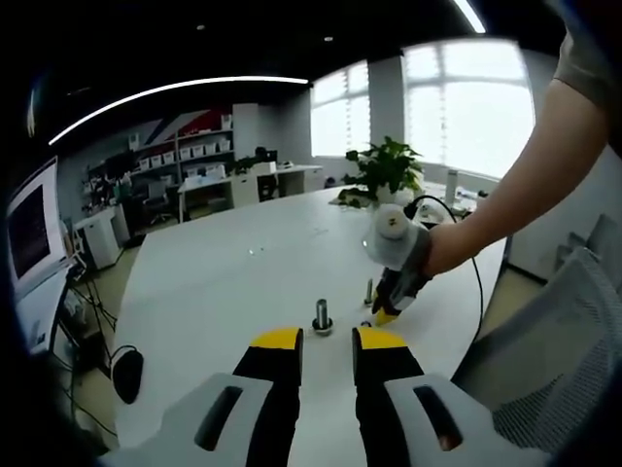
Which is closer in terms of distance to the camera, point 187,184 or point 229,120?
point 187,184

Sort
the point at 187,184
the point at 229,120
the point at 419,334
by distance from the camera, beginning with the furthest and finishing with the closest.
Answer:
the point at 229,120
the point at 187,184
the point at 419,334

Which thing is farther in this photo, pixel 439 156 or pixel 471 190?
pixel 439 156

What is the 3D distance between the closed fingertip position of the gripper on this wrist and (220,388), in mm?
82

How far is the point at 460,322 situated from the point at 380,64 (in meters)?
3.370

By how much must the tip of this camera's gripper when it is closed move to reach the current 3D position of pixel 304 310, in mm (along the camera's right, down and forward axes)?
(-38, 93, 258)

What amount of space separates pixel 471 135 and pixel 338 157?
2.481 m

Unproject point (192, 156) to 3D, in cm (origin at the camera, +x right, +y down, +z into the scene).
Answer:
(-329.8, -200.9, 404.9)

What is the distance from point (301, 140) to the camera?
4492mm

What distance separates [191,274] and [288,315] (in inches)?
13.19

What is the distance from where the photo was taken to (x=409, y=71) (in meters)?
2.006

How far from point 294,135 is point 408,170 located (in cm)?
443.1

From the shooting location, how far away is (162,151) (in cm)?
359.5

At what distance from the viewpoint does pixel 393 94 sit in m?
2.271

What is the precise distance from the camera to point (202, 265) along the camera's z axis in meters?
0.543

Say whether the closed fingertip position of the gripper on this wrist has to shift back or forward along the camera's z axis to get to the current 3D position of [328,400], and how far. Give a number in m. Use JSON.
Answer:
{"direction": "forward", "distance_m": 0.088}

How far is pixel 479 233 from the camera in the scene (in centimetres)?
20.1

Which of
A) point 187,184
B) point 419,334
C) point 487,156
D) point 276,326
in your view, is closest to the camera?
point 419,334

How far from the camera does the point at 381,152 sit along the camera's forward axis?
996mm

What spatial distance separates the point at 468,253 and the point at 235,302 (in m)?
0.438

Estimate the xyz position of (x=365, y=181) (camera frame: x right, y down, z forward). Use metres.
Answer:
(0.197, -0.272, 0.970)

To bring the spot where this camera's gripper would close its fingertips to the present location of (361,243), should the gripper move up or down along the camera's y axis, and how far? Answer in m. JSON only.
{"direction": "up", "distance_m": 0.029}

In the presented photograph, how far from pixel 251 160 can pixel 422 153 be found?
8.811 feet

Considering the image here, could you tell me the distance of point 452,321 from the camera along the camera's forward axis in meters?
0.319

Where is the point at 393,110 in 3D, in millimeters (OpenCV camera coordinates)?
(945, -1771, 2376)

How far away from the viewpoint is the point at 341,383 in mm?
237

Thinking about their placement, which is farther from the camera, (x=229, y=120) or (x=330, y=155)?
(x=229, y=120)
